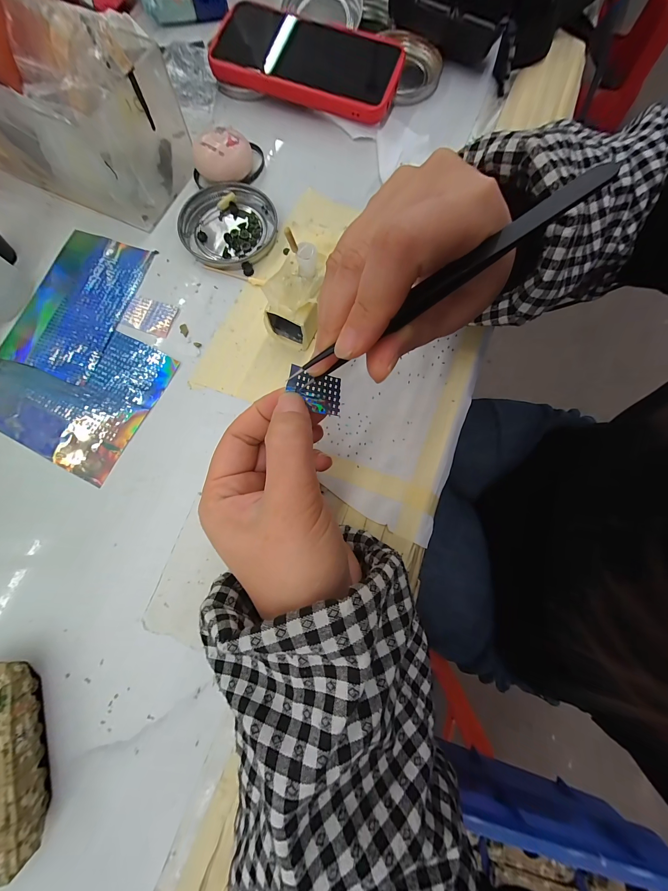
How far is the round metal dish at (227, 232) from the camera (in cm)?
24.6
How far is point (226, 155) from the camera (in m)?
0.236
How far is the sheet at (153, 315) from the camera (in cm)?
23.2
